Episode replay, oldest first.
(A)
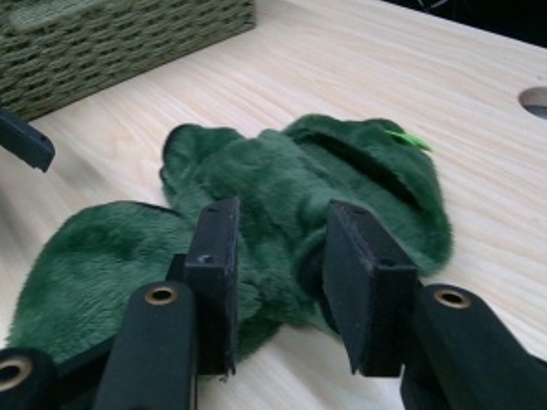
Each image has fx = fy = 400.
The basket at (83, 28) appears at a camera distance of 0.325 m.
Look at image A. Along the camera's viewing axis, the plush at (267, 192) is 0.190 m out.
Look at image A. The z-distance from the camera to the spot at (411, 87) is 0.352 m.
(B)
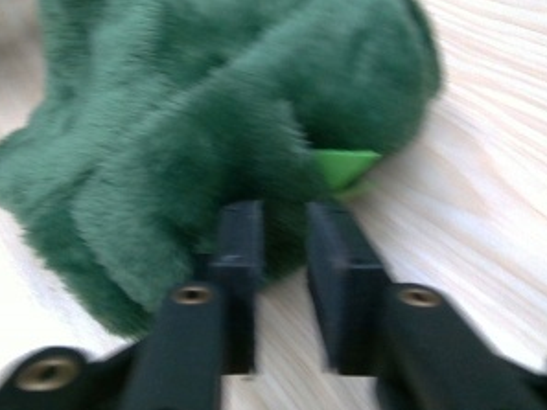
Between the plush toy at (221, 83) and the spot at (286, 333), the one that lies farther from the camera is the spot at (286, 333).
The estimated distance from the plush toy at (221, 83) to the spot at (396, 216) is 0.086 m.
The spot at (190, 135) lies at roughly 0.107 m from the camera.
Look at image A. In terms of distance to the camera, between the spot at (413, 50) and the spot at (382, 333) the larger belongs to the spot at (413, 50).
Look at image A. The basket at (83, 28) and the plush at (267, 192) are 0.252 m apart.
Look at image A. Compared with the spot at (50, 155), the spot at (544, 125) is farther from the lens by 0.075 m.
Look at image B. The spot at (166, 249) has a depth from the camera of 0.093 m.
